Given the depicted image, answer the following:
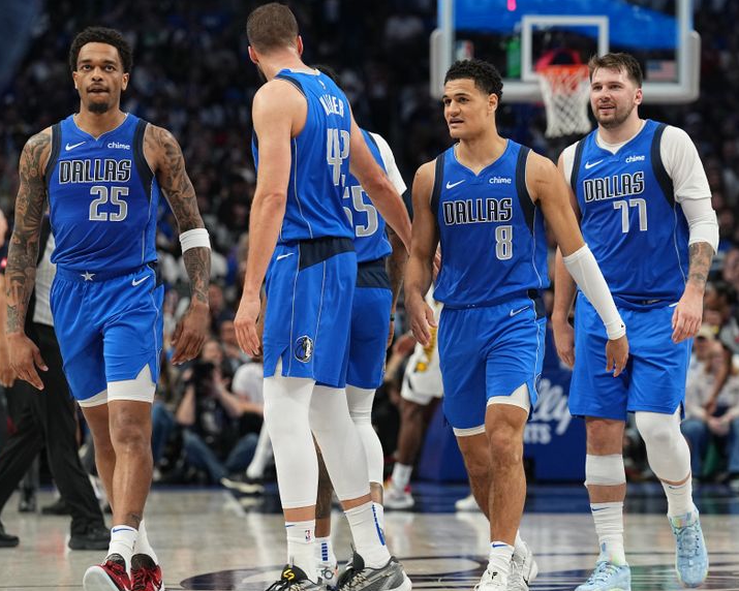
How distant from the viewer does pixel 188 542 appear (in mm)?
16368

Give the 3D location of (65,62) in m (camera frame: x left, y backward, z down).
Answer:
(5.56, -46.97, -4.26)

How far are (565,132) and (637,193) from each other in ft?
45.6

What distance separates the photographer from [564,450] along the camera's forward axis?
2503 cm

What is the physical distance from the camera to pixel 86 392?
1160 cm

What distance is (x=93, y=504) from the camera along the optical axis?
16.1 metres

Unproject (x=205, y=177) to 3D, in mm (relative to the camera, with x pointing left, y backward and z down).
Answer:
(2603, -40674, -1874)

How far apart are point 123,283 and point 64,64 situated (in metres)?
35.0

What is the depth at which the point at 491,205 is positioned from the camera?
1142cm

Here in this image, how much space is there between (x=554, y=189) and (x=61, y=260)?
7.46 feet

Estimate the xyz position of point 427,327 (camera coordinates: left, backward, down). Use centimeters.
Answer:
(-26, -1173, 14)

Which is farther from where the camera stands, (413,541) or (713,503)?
(713,503)

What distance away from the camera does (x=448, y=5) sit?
26819mm

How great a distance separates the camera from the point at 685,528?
1224cm

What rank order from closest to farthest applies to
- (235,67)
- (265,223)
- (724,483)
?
(265,223) < (724,483) < (235,67)

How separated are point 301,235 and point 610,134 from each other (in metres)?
2.27

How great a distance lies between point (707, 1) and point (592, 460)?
39.4 m

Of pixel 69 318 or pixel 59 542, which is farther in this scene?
pixel 59 542

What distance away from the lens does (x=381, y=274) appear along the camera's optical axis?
40.9 ft

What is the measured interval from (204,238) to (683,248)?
229cm

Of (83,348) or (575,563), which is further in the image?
(575,563)

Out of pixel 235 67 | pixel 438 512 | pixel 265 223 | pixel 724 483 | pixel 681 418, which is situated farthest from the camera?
pixel 235 67

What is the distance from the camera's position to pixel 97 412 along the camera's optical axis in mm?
11680
